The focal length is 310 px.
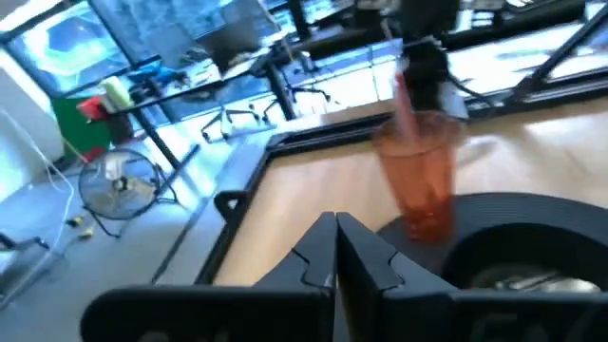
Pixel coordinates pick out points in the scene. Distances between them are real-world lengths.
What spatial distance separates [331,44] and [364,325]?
2.749ft

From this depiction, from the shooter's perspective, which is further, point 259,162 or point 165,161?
point 165,161

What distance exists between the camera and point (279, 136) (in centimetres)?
77.5

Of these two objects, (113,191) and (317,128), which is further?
(113,191)

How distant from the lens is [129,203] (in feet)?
8.903

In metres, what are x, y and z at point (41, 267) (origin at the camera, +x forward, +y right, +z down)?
(2.690, -2.353, 0.832)

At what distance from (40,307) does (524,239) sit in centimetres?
305.7

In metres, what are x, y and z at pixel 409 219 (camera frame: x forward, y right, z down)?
(0.402, 0.135, 0.061)

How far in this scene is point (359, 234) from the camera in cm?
8.7

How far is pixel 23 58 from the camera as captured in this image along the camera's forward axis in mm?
3911

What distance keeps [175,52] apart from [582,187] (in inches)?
115.95

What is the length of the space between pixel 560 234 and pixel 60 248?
3.646 meters

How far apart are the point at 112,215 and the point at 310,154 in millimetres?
2599

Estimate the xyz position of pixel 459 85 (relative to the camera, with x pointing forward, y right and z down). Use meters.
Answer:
(0.548, 0.274, -0.159)

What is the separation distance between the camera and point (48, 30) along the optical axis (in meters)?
3.656

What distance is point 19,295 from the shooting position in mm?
2474

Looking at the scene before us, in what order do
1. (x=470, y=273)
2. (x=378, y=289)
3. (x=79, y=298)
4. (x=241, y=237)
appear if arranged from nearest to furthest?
(x=378, y=289), (x=470, y=273), (x=241, y=237), (x=79, y=298)

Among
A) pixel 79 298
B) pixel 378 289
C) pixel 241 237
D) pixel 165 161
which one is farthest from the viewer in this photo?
pixel 165 161

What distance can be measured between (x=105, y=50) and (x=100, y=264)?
2.680 meters

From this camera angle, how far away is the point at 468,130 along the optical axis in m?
0.537

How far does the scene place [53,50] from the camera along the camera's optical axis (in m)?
3.789

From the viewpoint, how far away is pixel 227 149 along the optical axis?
3.000 m
